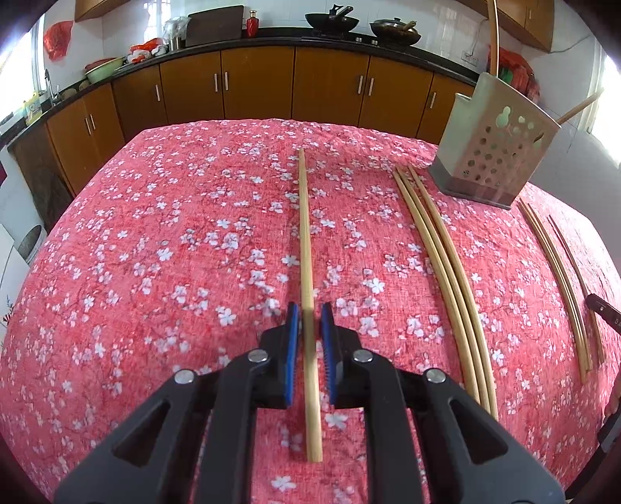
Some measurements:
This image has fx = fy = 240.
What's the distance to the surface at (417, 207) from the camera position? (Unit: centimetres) 19.9 centimetres, roughly.
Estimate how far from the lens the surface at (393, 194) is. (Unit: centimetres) Estimated at 21.3 centimetres.
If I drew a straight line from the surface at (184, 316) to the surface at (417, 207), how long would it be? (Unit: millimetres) Roughly 203 millimetres.
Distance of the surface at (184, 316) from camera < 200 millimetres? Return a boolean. True
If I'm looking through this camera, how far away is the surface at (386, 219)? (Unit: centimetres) 18.9 centimetres, roughly.
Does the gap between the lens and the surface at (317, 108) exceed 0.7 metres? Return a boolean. True
